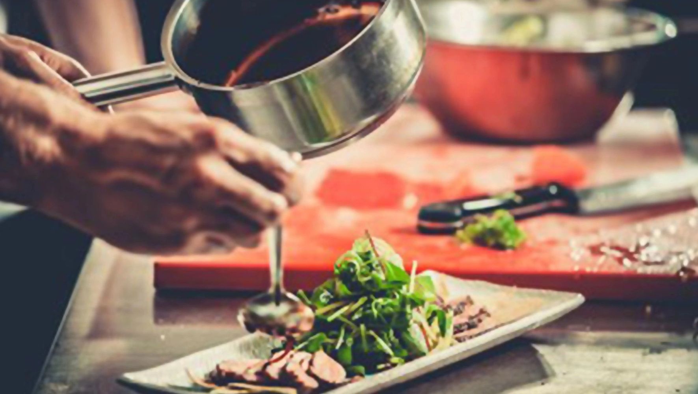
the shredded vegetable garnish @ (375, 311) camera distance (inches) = 37.3
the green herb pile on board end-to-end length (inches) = 1.9
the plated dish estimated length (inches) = 10.9
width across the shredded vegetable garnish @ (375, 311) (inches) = 3.6
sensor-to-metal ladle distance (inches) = 34.3
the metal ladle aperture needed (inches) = 1.4
